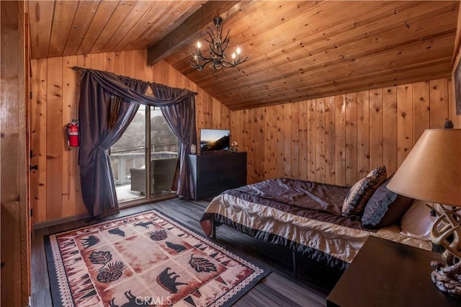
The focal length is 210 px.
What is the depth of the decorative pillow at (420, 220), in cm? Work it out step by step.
Endpoints: (424, 201), (412, 237)
Real size ≈ 26.1 cm
Size in pixels = √((424 − 412)² + (237 − 201)²) = 38 px
Distance = focal length × real size ÷ size in pixels = 210 × 26.1 ÷ 38 = 144.2 cm
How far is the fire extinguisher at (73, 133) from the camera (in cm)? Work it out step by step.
Endpoints: (72, 119), (72, 147)
Real size ≈ 40.2 cm
Size in pixels = 147 − 119 = 28 px
Distance = focal length × real size ÷ size in pixels = 210 × 40.2 ÷ 28 = 301.5 cm
